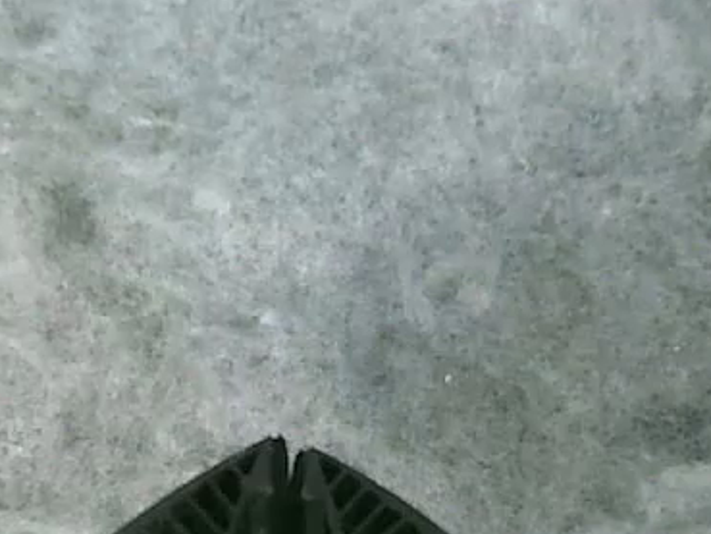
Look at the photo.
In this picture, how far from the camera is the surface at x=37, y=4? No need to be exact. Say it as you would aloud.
fourteen centimetres

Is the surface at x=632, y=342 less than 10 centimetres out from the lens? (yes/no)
no

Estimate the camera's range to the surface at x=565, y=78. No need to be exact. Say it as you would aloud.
fifteen centimetres

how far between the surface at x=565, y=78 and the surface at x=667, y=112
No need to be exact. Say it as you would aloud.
two centimetres

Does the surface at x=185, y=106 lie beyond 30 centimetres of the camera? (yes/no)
no

